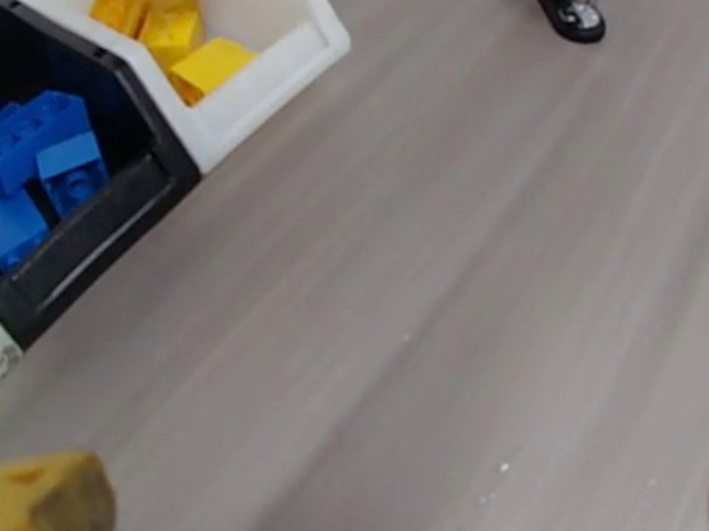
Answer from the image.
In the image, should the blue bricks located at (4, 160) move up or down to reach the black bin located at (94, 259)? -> down
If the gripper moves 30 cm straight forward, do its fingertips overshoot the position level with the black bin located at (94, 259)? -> Yes
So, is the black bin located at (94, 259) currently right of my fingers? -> No
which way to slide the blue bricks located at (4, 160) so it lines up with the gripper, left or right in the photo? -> right
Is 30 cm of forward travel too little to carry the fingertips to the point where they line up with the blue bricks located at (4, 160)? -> No
